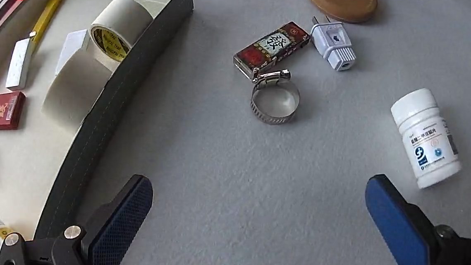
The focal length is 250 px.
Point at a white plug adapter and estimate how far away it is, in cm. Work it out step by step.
Pixel: (335, 47)
Endpoints: (321, 23), (347, 69)
Span in pixels = √((347 − 321)² + (69 − 23)²) = 53 px
Real span ≈ 4.5 cm
Distance from the camera = focal length × real span ÷ span in pixels = 250 × 4.5 ÷ 53 = 21.2 cm
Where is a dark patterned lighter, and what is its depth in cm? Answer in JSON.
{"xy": [271, 49], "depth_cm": 20.0}
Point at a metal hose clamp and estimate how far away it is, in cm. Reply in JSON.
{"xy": [275, 98], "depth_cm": 19.0}
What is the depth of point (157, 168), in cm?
15.6
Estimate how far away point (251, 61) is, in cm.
19.2
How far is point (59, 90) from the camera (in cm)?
11.3
